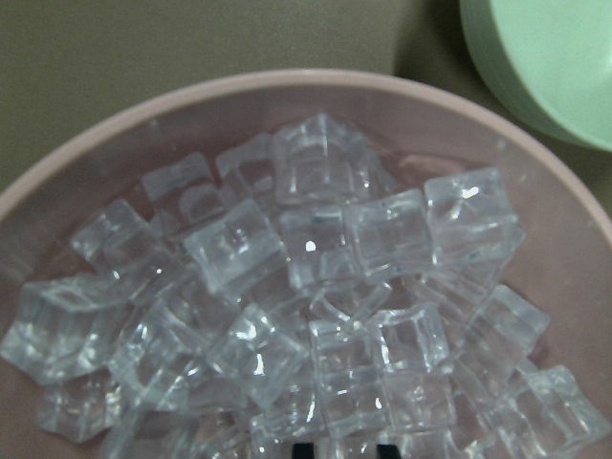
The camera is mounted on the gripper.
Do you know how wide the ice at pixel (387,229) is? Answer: 2.3 centimeters
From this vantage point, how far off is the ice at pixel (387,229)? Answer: 13.5 centimeters
